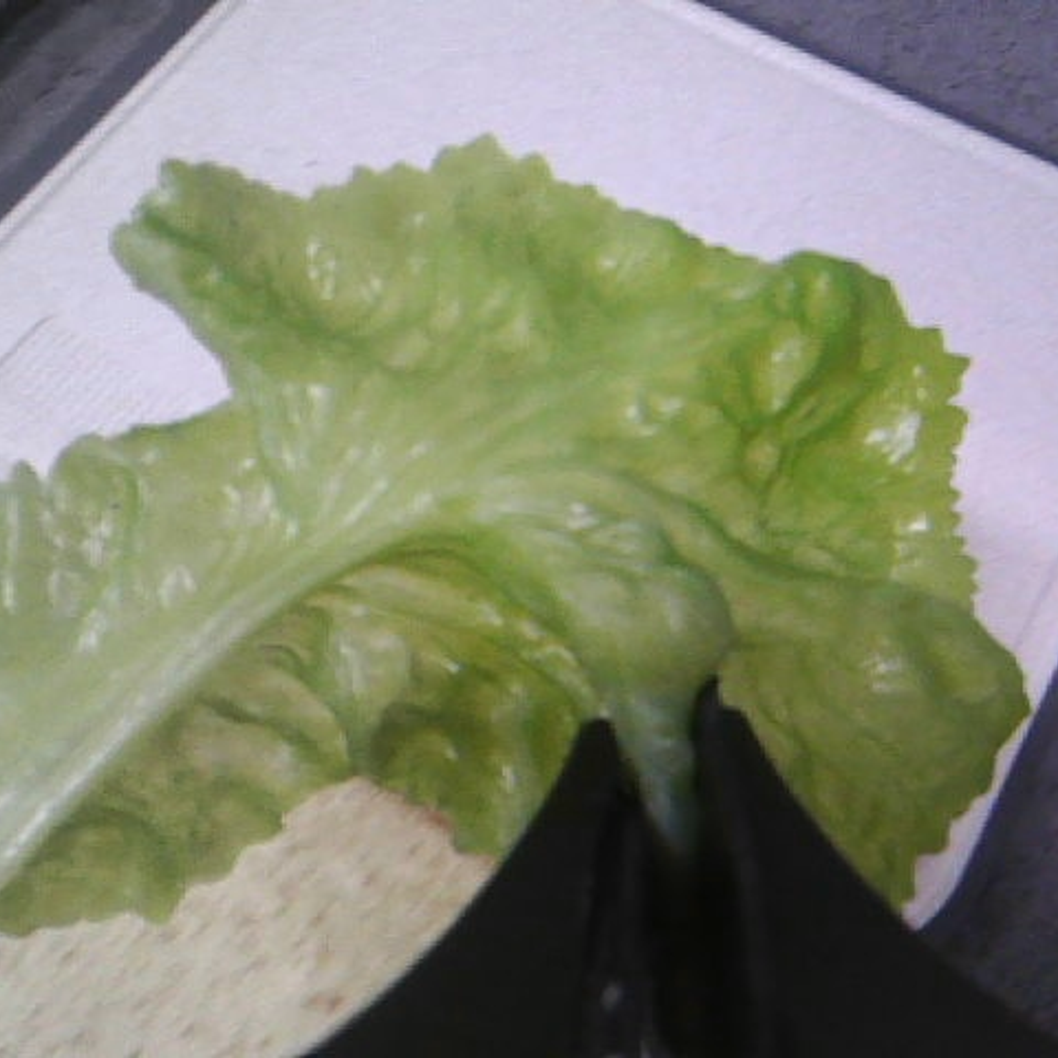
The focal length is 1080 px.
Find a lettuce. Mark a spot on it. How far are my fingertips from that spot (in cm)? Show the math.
Where the fingertips would meet: at (674, 801), depth: about 11.7 cm
Lettuce: at (552, 461), depth: about 12.4 cm
Ahead = object depth - fingertip depth = 12.4 - 11.7 = 0.7 cm
Right of the fingertips: about -1.4 cm
Down from the fingertips: about -3.7 cm
Distance = sqrt(ahead^2 + right^2 + down^2) = sqrt(0.7^2 + (-1.4)^2 + (-3.7)^2) = 4.0 cm
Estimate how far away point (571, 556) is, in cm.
11.4
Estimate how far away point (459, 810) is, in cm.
12.8
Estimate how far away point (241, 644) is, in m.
0.117
